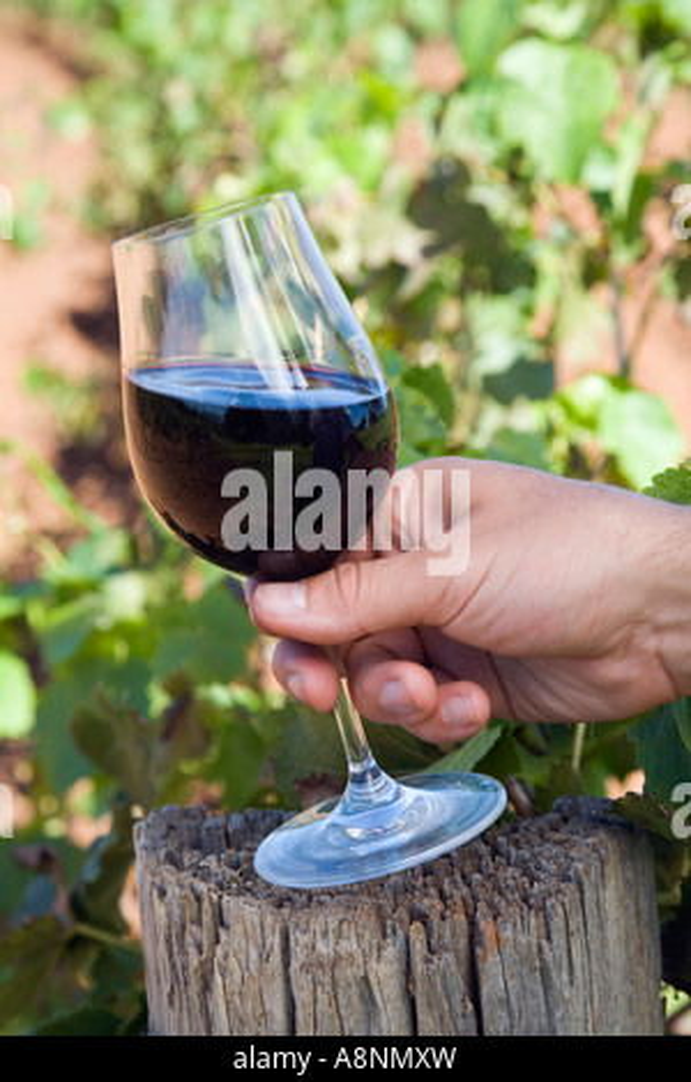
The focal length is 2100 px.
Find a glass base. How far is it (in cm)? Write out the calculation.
Location: (381, 832)
Edges: (256, 869), (505, 793)
Size in the image = √((505 − 256)² + (869 − 793)²) = 260 px
Real size ≈ 7.5 cm
Distance = focal length × real size / size in the image = 2100 × 7.5 / 260 = 60.6 cm
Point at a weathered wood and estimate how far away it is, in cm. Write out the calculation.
Location: (404, 933)
Edges: (146, 933), (657, 933)
Size in the image = 657 − 146 = 511 px
Real size ≈ 13.7 cm
Distance = focal length × real size / size in the image = 2100 × 13.7 / 511 = 56.3 cm
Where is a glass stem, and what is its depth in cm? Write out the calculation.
Location: (358, 756)
Edges: (332, 650), (371, 806)
Size in the image = √((371 − 332)² + (806 − 650)²) = 161 px
Real size ≈ 4.8 cm
Distance = focal length × real size / size in the image = 2100 × 4.8 / 161 = 62.6 cm
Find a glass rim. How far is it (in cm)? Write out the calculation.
Location: (201, 219)
Edges: (114, 245), (293, 192)
Size in the image = √((293 − 114)² + (245 − 192)²) = 187 px
Real size ≈ 5.3 cm
Distance = focal length × real size / size in the image = 2100 × 5.3 / 187 = 59.5 cm
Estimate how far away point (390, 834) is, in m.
0.610
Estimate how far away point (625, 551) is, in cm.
60.2
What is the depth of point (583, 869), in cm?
57.2
